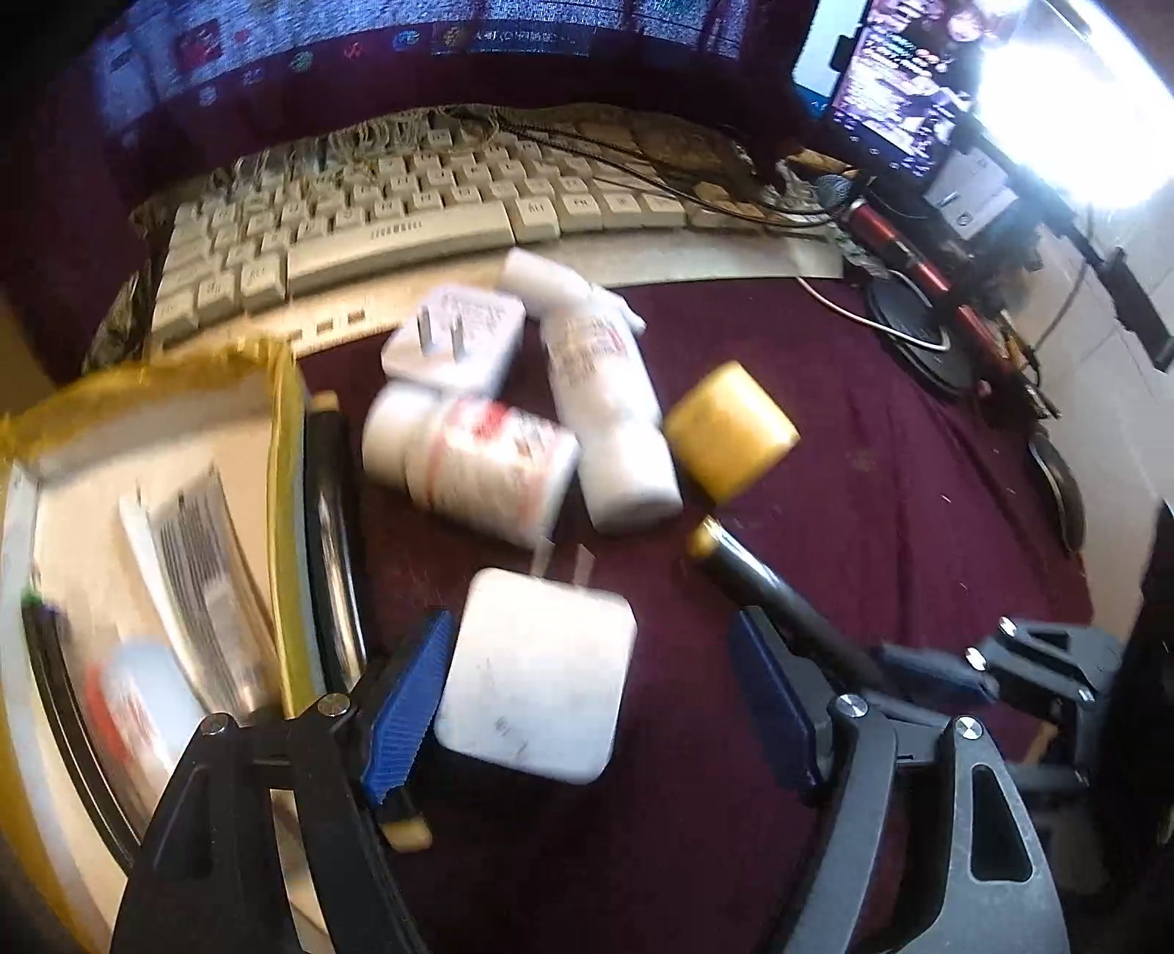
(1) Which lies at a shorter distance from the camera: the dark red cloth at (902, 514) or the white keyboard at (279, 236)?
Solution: The white keyboard.
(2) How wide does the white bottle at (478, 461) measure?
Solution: 35 mm.
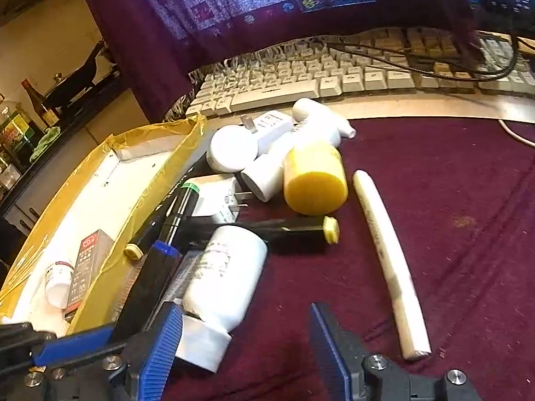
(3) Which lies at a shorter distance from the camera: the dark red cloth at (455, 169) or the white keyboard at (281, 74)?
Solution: The dark red cloth.
